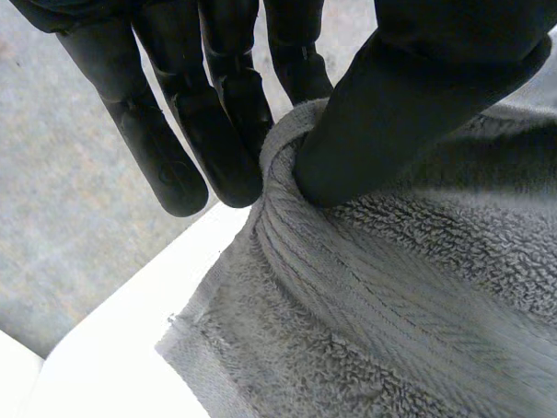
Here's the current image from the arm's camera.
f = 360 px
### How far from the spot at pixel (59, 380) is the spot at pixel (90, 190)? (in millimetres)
299 mm

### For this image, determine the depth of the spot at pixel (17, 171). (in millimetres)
576 mm

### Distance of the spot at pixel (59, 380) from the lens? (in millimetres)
508 mm

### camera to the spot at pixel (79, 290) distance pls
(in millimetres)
644 mm

